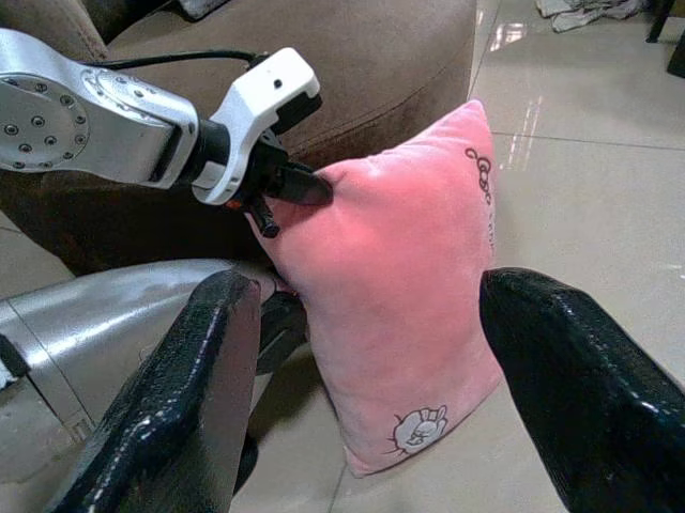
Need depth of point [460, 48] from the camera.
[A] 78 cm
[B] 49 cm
[B]
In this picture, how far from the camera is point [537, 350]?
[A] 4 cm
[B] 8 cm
[B]
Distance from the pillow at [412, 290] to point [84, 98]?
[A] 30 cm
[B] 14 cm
[A]
